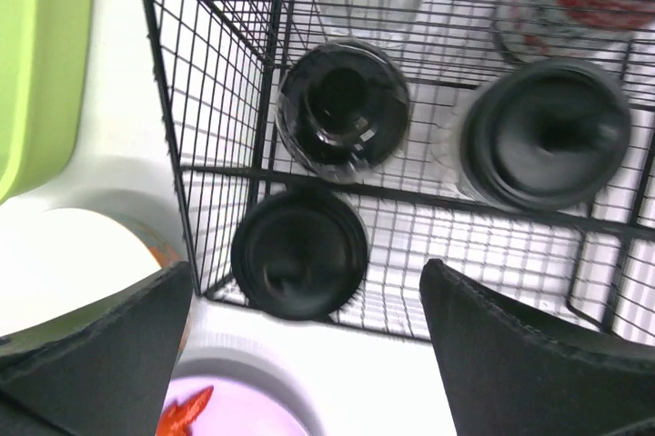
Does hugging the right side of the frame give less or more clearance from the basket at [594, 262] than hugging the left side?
less
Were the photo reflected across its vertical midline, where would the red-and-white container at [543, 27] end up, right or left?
left
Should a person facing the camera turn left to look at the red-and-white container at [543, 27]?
yes
